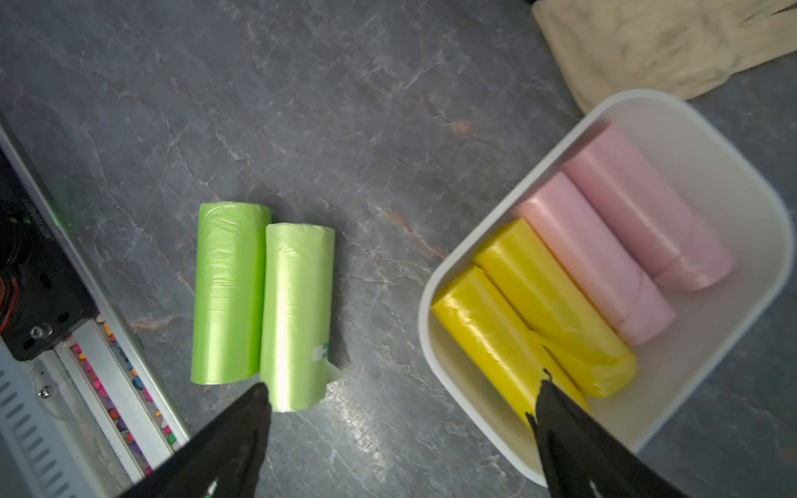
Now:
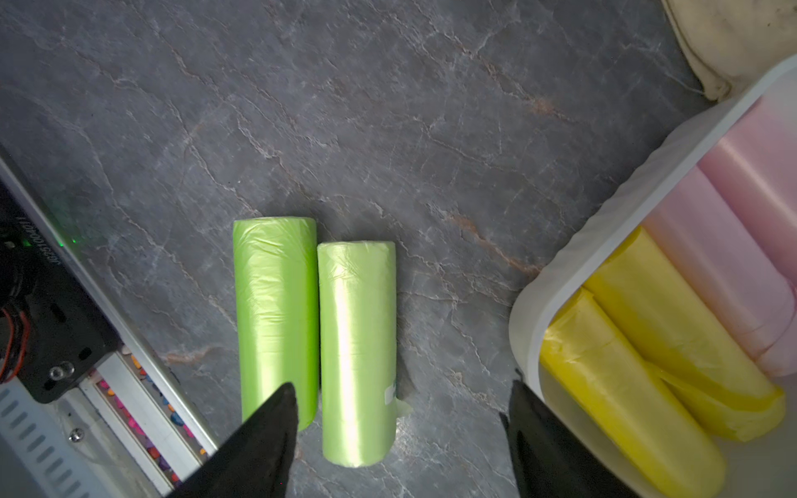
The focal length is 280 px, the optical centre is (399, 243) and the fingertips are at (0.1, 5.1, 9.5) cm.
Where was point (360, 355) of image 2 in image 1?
[294, 315]
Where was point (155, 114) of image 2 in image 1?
[148, 121]
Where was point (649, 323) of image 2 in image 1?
[527, 294]
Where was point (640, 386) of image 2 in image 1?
[518, 345]
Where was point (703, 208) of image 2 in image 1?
[570, 204]
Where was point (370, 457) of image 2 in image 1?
[297, 405]
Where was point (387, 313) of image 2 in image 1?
[322, 284]
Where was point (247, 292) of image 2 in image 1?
[204, 261]
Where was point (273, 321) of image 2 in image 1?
[224, 285]
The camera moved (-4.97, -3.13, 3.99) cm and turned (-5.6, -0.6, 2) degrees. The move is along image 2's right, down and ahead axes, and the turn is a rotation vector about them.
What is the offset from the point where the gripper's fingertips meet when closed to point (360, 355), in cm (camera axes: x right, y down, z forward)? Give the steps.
Same point in image 1: (294, 315)
Lens distortion: small
With the camera's turn undone = (294, 315) rotated by (5.6, 0.6, -2) degrees = (301, 290)
Parallax in y = 290 - 355 = -65 px
Pixels from centre = 290 - 243 = 47 px
Depth = (focal length * move down - pixels from centre * move ahead) / parallax = (280 * (-3.13) - 47 * 3.99) / (-65) = (-876.4 - 187.53) / (-65) = -1063.93 / (-65) = 16.4 cm
Right of the camera ≈ -2.3 cm
Down from the camera ≈ 6.1 cm
From the fingertips = (right, down, depth) - fingertips = (-2.3, 6.1, 16.4) - (0.1, 5.1, 9.5) = (-2.4, 1.0, 6.9) cm
Would closing now pinch that exact spot? no
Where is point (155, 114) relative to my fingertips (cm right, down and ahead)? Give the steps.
Same point in image 1: (148, 121)
Lens distortion: small, but non-square pixels can throw off triangulation
Depth ≈ 21.0 cm
Right of the camera ≈ -18.4 cm
Down from the camera ≈ -9.1 cm
From the fingertips = (right, down, depth) - fingertips = (-18.4, -9.1, 21.0) - (0.1, 5.1, 9.5) = (-18.5, -14.2, 11.5) cm
Would closing now pinch that exact spot? no
